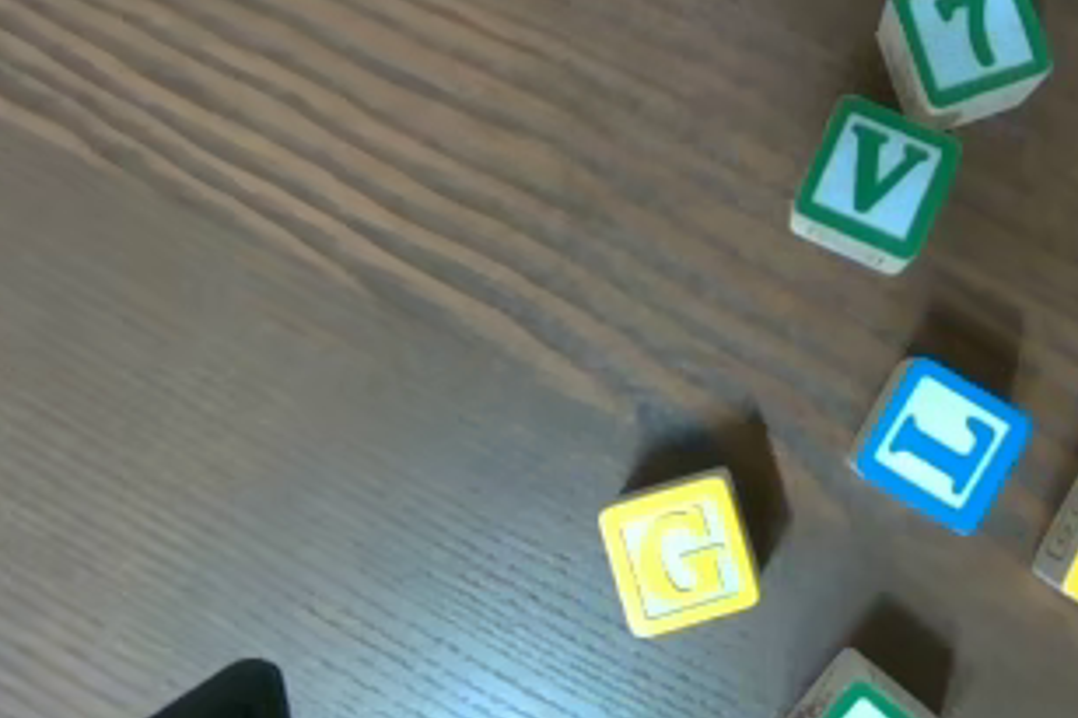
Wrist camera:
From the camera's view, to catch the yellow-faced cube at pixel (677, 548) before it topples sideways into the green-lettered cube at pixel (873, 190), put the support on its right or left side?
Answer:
right
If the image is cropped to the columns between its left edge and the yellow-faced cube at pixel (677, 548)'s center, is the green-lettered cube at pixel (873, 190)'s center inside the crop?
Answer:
no
